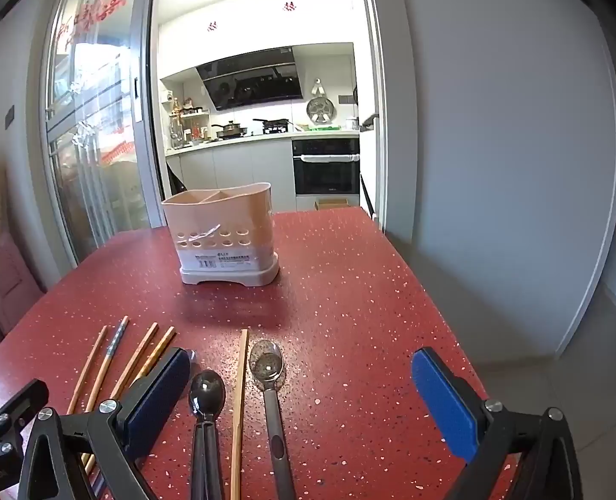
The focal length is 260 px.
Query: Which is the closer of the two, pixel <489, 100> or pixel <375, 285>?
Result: pixel <375, 285>
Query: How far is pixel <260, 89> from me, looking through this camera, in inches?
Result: 85 inches
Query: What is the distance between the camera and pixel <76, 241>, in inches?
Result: 34 inches
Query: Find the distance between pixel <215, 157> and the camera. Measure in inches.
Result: 80 inches
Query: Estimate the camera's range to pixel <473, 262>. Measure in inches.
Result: 22 inches
